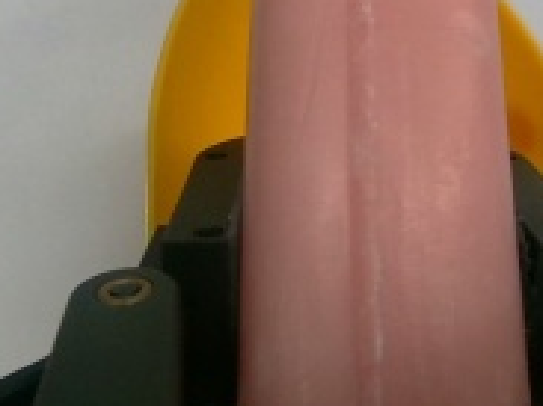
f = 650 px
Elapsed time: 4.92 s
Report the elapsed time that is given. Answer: 4.92 s
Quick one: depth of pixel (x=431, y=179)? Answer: about 7.5 cm
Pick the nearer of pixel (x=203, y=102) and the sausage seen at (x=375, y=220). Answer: the sausage seen at (x=375, y=220)
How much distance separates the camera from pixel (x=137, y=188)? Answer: about 15.6 cm
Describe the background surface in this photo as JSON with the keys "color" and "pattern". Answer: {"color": "light grey", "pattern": "plain"}
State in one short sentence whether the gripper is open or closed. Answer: The gripper's dark jaws are apart, with a long pink object between them in the view.
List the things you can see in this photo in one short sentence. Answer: A long pink cylindrical object, a smooth yellow object behind it, dark gripper parts and a plain pale surface are in view.
